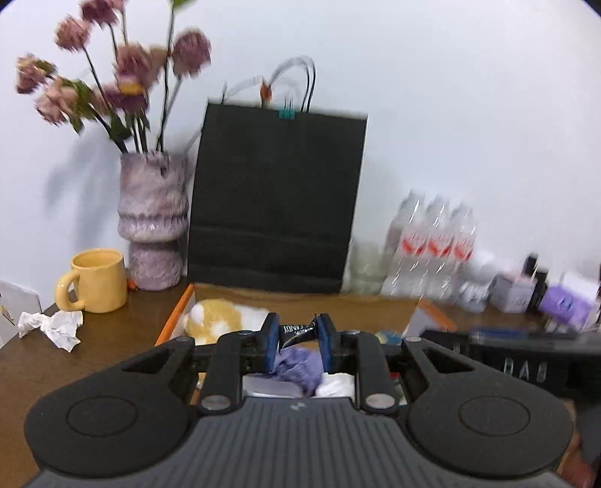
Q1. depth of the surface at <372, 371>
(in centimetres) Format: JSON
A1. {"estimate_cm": 7.3}

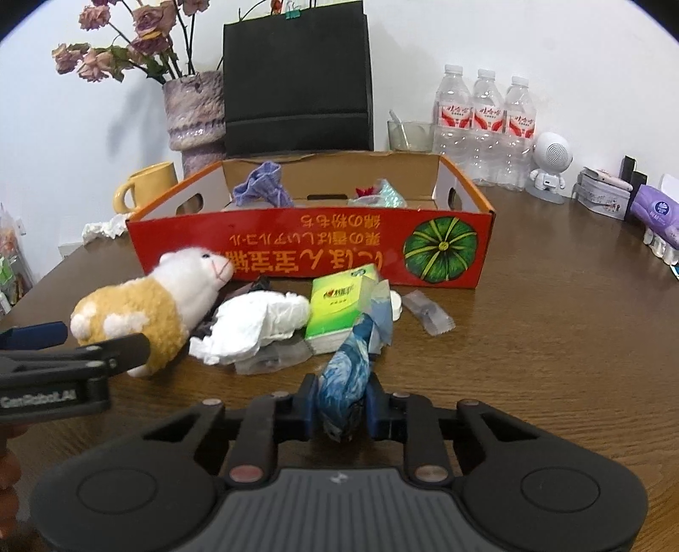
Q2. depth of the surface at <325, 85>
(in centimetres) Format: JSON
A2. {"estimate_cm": 41.1}

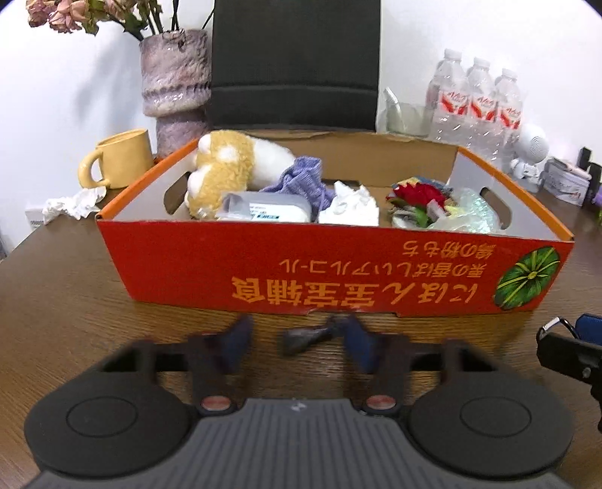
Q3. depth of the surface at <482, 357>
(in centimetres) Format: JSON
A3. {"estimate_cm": 7.4}

